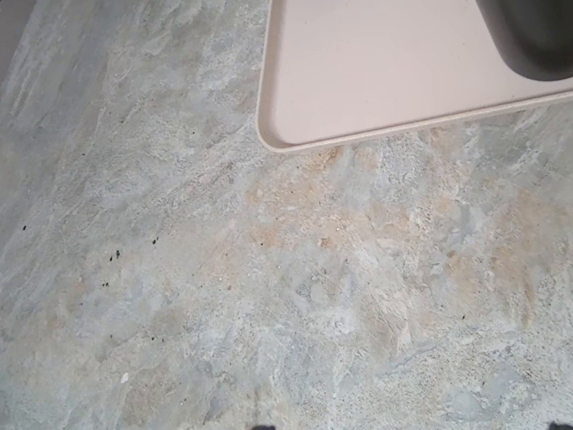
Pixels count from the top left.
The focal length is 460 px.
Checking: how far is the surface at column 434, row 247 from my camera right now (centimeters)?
28 cm or so.
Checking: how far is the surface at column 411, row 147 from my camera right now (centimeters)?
Maybe 31 cm.
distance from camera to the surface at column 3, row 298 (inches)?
The depth is 23 in.
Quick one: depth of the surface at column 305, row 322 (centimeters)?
The camera is 33 cm from the surface at column 305, row 322.
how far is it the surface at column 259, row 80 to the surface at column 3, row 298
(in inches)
Just about 14 in.
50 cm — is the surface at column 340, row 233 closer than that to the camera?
Yes
